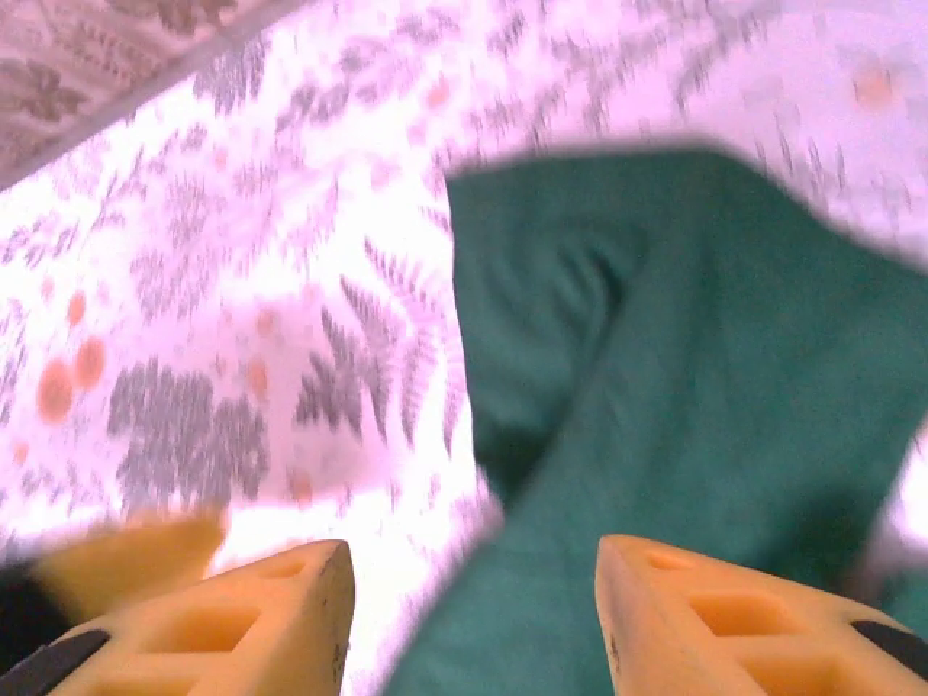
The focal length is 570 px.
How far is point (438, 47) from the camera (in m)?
0.237
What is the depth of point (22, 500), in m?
0.362
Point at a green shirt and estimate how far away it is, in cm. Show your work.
Pixel: (696, 392)
Opposite edges: (473, 412), (900, 466)
Apparent size = √((900 - 473)² + (466 - 412)²) = 430 px
True size ≈ 13.2 cm
Distance = focal length · true size / apparent size = 570 · 13.2 / 430 = 17.5 cm
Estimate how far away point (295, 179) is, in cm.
26.9
